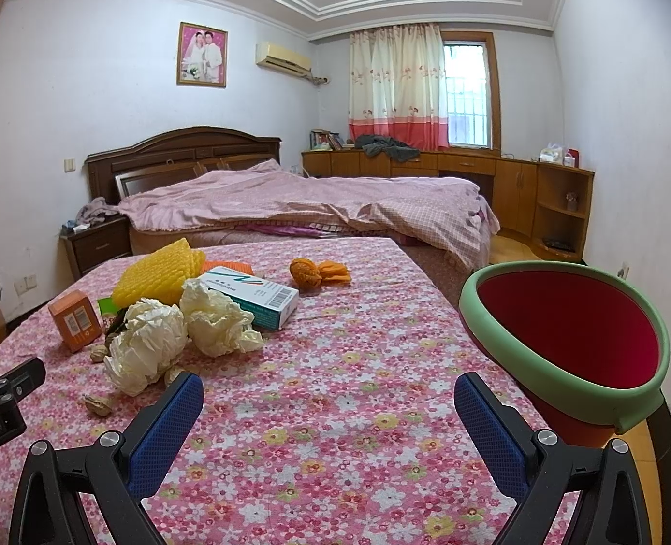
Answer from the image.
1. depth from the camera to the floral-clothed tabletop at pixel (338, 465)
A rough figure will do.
12 cm
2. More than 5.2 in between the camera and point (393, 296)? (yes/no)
Yes
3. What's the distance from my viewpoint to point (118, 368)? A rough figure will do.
15 cm
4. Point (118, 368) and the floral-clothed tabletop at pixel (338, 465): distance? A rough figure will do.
15 cm
